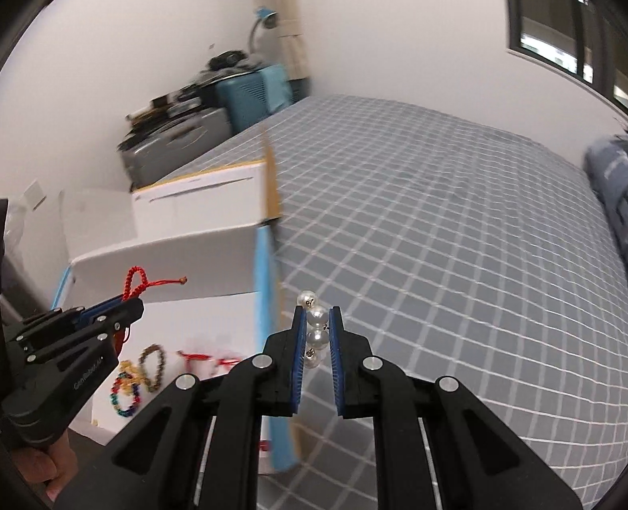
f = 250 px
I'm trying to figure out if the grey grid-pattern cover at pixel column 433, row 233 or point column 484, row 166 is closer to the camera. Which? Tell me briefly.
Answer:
That would be the grey grid-pattern cover at pixel column 433, row 233.
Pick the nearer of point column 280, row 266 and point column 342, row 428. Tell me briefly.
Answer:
Point column 342, row 428 is closer to the camera.
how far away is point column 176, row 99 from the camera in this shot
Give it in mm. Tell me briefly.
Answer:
779 mm from the camera.
